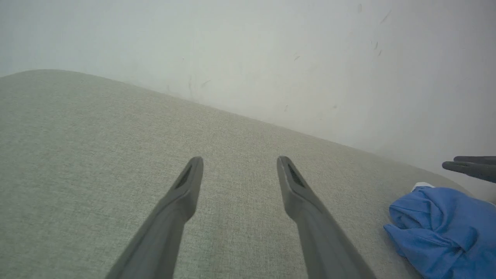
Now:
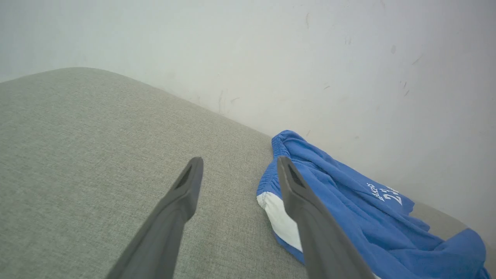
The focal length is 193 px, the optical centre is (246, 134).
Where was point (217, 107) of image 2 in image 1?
[188, 93]
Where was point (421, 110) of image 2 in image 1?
[395, 71]
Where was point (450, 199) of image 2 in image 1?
[434, 157]
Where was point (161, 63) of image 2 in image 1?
[122, 55]
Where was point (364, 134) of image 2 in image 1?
[341, 103]
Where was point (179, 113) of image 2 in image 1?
[138, 103]
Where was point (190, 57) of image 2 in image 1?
[150, 43]
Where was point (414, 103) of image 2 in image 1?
[388, 64]
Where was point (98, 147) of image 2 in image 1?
[41, 146]
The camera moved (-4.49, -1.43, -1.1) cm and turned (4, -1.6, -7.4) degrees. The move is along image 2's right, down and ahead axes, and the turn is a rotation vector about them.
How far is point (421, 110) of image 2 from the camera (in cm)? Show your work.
Match in image 1: (395, 71)
Lens distortion: too large to triangulate
Estimated depth ≈ 46.3 cm
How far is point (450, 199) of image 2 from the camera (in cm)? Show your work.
Match in image 1: (434, 157)
Lens distortion: too large to triangulate
Estimated depth ≈ 58.0 cm
